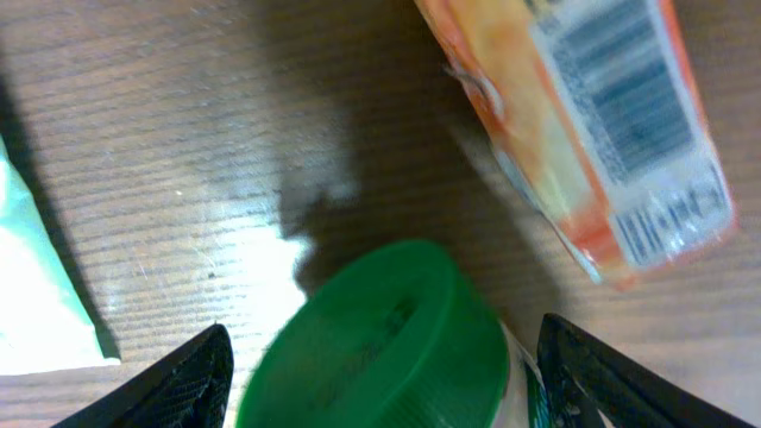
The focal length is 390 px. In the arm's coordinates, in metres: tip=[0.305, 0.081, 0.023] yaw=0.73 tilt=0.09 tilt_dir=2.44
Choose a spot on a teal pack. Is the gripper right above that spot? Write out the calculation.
Teal pack: pixel (49, 340)
Going straight down, the gripper lands at: (378, 280)
Error right in the image ≈ -0.117 m
Error up in the image ≈ -0.024 m
Image right, in the arm's axes = (cos(yaw), sin(yaw)) = (cos(0.73), sin(0.73)) = (0.745, 0.667)
Image up, in the arm's axes = (-sin(yaw), cos(yaw)) = (-0.667, 0.745)
Move = error right · image right + error up · image up = -0.117 · (0.745, 0.667) + (-0.024) · (-0.667, 0.745) = (-0.071, -0.096) m
Goal = tip + move = (0.305, 0.081) + (-0.071, -0.096) = (0.234, -0.015) m
Length of the move = √((-0.071)² + (-0.096)²) = 0.119 m
Lined up (within 0.02 m)? 0.119 ≥ 0.02, so no
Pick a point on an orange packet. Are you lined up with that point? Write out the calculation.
Orange packet: pixel (572, 65)
Going straight down, the gripper lands at: (378, 280)
Error right in the image ≈ 0.027 m
Error up in the image ≈ 0.067 m
Image right, in the arm's axes = (cos(yaw), sin(yaw)) = (cos(0.73), sin(0.73)) = (0.745, 0.667)
Image up, in the arm's axes = (-sin(yaw), cos(yaw)) = (-0.667, 0.745)
Move = error right · image right + error up · image up = 0.027 · (0.745, 0.667) + 0.067 · (-0.667, 0.745) = (-0.025, 0.068) m
Goal = tip + move = (0.305, 0.081) + (-0.025, 0.068) = (0.280, 0.149) m
Length of the move = √((-0.025)² + 0.068²) = 0.072 m
Lined up (within 0.02 m)? 0.072 ≥ 0.02, so no
